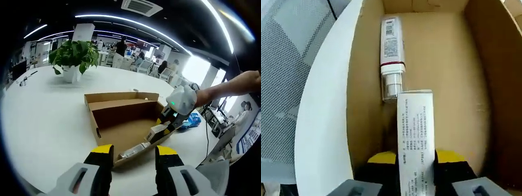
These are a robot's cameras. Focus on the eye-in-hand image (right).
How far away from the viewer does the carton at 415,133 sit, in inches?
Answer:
3.5 inches
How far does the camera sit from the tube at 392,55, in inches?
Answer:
5.5 inches
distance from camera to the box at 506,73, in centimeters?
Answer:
9.5 centimeters
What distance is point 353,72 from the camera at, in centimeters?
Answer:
8.6 centimeters
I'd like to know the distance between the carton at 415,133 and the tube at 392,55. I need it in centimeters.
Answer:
9.1 centimeters
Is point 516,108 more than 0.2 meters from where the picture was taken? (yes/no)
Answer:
no
